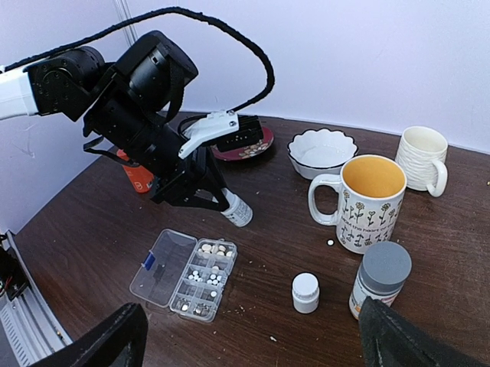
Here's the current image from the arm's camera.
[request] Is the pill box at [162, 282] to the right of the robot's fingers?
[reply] no
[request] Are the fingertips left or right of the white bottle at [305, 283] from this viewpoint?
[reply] left
